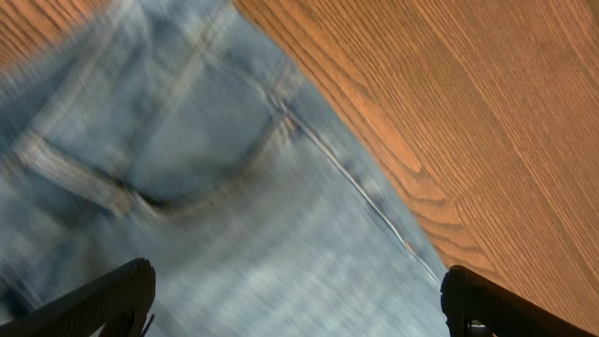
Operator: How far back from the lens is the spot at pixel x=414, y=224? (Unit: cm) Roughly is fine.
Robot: about 26 centimetres
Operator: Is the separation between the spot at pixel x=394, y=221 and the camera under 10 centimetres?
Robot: no
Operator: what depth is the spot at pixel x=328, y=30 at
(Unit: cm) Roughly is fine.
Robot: about 23 centimetres
